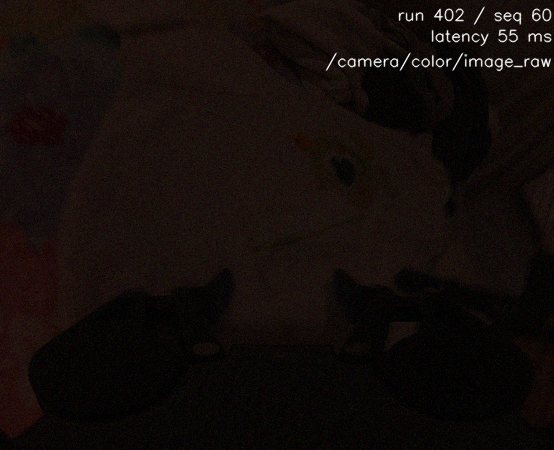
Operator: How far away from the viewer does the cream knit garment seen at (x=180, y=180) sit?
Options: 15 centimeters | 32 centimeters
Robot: 15 centimeters
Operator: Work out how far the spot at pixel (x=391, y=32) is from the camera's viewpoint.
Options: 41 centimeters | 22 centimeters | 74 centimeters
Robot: 41 centimeters
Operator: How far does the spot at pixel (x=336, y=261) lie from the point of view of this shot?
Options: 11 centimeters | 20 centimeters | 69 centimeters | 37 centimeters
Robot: 20 centimeters
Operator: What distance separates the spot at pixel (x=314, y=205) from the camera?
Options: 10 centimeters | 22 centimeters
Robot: 22 centimeters
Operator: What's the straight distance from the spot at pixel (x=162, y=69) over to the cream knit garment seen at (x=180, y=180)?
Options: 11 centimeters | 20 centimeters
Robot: 11 centimeters
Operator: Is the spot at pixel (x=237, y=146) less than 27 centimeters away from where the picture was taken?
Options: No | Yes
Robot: Yes
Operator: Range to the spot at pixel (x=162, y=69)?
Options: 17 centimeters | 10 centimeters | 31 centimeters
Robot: 17 centimeters
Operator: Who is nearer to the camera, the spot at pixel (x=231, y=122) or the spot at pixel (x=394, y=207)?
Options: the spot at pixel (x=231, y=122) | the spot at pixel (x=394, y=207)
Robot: the spot at pixel (x=231, y=122)
